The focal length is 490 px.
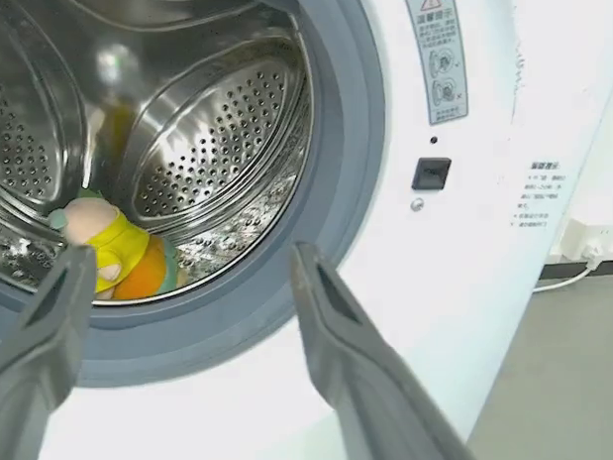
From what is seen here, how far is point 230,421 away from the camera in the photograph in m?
0.39

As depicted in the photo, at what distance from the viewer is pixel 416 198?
0.35m

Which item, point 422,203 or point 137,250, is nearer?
point 422,203

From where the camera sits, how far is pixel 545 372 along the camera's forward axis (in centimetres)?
93.8

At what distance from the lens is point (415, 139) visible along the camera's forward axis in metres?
0.33

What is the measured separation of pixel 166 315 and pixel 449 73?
0.907 ft

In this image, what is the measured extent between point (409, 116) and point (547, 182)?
104 millimetres

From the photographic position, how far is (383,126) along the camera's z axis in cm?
31.6

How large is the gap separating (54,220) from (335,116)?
0.33 m

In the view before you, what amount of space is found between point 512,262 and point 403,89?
5.95 inches

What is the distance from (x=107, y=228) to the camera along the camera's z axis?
1.585 ft

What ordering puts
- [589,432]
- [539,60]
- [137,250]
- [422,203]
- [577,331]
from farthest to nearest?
1. [577,331]
2. [589,432]
3. [137,250]
4. [422,203]
5. [539,60]

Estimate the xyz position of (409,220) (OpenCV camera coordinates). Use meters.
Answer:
(0.069, -0.006, 0.355)

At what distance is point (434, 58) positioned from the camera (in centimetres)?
30.4

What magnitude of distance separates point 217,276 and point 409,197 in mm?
174

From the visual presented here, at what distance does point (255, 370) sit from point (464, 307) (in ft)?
0.53

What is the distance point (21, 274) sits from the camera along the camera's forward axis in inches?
15.50

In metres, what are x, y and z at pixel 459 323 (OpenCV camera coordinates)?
(0.110, 0.070, 0.388)

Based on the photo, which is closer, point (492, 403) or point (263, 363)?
point (263, 363)

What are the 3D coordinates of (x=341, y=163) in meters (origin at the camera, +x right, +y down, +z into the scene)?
(0.021, -0.042, 0.316)

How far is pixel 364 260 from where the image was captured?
36.1 cm

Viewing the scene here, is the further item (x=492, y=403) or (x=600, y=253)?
(x=600, y=253)

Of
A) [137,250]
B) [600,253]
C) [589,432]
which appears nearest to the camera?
[137,250]
